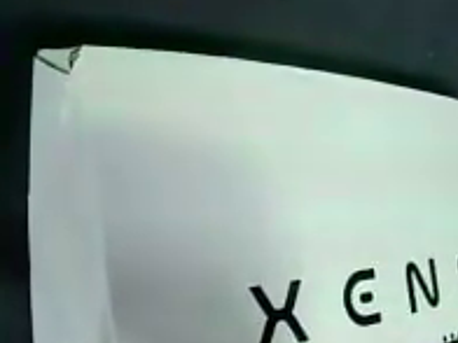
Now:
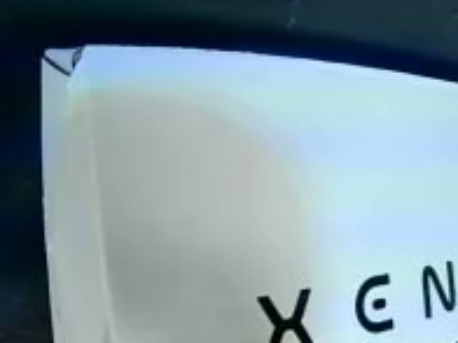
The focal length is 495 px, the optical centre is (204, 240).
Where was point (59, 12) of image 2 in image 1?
[46, 14]
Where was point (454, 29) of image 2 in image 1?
[428, 39]
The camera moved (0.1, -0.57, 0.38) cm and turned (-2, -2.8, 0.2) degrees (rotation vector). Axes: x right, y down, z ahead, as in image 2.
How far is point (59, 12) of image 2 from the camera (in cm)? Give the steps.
In image 1: (46, 14)
Lens distortion: too large to triangulate
Depth by eye ≈ 12.4 cm
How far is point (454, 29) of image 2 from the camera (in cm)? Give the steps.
In image 1: (428, 39)
Lens distortion: too large to triangulate
Depth by eye ≈ 18.3 cm
